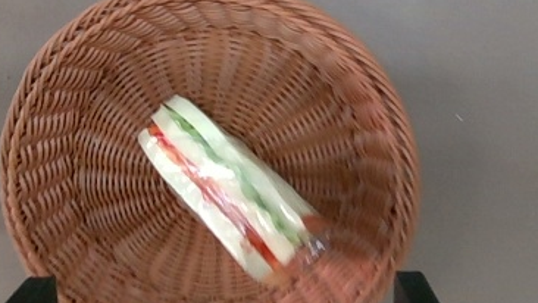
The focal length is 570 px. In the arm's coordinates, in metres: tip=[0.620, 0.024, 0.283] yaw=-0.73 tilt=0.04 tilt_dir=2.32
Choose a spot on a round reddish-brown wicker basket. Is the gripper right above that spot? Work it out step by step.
Round reddish-brown wicker basket: at (271, 68)
Where the gripper would land: (259, 84)
Offset right in the picture ≈ 0.009 m
Offset up in the picture ≈ 0.012 m
Picture right, in the arm's axes = (cos(yaw), sin(yaw)) = (cos(-0.73), sin(-0.73)) = (0.745, -0.667)
Picture up, in the arm's axes = (-sin(yaw), cos(yaw)) = (0.667, 0.745)
Move = offset right · picture right + offset up · picture up = 0.009 · (0.745, -0.667) + 0.012 · (0.667, 0.745) = (0.015, 0.003) m
Goal = tip + move = (0.620, 0.024) + (0.015, 0.003) = (0.635, 0.027) m
Distance to move = √(0.015² + 0.003²) = 0.015 m
Lined up (within 0.02 m)? 0.015 < 0.02, so yes
